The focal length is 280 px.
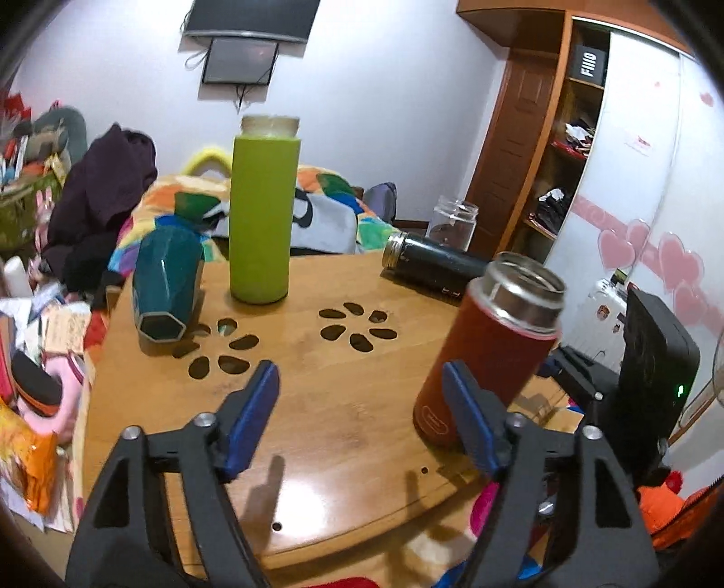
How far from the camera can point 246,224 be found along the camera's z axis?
0.748 feet

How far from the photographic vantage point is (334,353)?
236 mm

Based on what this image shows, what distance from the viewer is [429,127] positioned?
6.299ft

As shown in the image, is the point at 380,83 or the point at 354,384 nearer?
the point at 354,384

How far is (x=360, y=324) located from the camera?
27.8 centimetres

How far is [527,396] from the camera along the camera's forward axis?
8.94 inches

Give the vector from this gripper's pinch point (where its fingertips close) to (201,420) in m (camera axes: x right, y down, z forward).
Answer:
(-0.049, 0.004, -0.063)

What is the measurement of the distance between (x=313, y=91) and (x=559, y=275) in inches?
71.68

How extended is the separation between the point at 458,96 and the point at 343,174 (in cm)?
125.0

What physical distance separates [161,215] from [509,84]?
9.060 ft

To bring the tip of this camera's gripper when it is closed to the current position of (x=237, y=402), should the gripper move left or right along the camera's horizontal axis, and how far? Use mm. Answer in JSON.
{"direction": "left", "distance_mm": 42}

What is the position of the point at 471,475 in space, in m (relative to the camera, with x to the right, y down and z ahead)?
(0.076, 0.128, 0.153)

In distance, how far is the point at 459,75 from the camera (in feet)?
5.575

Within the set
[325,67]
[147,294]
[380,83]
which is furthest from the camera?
[380,83]

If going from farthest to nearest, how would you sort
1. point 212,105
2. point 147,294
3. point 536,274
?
point 212,105
point 147,294
point 536,274

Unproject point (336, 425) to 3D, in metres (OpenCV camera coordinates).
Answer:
(-0.018, 0.092, 0.174)

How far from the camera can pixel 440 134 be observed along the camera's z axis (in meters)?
2.009

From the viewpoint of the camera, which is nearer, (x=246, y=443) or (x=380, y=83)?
(x=246, y=443)

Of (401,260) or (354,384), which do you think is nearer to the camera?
(354,384)

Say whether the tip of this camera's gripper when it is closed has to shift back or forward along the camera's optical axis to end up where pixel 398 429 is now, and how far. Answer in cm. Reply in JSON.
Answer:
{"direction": "forward", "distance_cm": 4.9}

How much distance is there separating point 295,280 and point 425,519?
0.961ft

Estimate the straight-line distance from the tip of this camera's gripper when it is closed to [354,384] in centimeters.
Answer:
8.9

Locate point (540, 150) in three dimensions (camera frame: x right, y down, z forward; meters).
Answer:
(0.982, -0.781, 1.163)

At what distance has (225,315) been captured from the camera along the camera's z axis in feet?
0.811

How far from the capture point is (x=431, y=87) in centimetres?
169.1

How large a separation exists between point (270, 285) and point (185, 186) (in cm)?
68.0

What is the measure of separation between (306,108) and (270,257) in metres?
1.669
